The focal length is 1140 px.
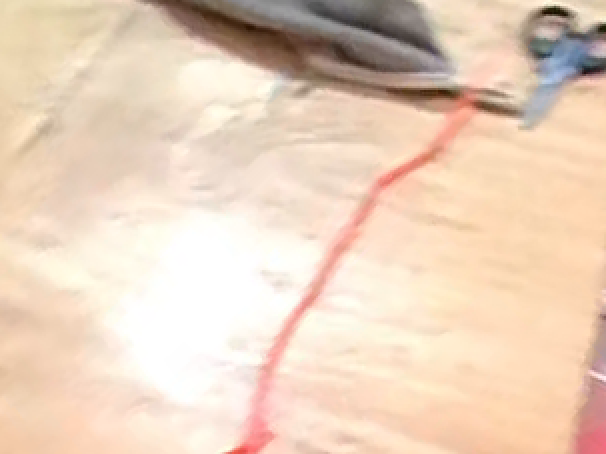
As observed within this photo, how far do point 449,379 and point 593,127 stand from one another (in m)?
0.206

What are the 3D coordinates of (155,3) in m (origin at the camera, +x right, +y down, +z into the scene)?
(-0.091, -0.137, 0.697)

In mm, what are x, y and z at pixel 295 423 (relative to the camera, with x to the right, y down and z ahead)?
(-3, 84, 489)

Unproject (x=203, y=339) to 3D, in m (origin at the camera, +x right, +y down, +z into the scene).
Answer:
(-0.046, 0.051, 0.521)

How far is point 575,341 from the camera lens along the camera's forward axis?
1.738 ft

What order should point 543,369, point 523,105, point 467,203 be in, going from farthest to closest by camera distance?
1. point 523,105
2. point 467,203
3. point 543,369

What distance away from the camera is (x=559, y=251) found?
1.866ft

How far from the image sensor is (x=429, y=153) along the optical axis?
62.3 cm

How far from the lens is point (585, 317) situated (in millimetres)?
541

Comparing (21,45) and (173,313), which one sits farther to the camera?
(21,45)

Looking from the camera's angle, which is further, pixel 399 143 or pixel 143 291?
pixel 399 143

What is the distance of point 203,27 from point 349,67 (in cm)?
9.6

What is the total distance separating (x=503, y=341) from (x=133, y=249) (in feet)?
0.601

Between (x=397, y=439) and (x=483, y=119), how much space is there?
23.7cm

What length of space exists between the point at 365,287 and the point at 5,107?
0.230 metres

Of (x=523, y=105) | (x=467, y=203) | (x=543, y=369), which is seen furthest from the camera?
(x=523, y=105)

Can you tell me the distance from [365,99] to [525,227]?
12.6 cm

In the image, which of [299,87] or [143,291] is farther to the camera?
[299,87]

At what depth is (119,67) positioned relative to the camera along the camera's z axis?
0.658 meters

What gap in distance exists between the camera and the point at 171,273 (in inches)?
21.52

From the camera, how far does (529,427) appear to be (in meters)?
0.496

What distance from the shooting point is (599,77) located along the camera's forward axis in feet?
2.221

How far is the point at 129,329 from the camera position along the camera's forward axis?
521mm
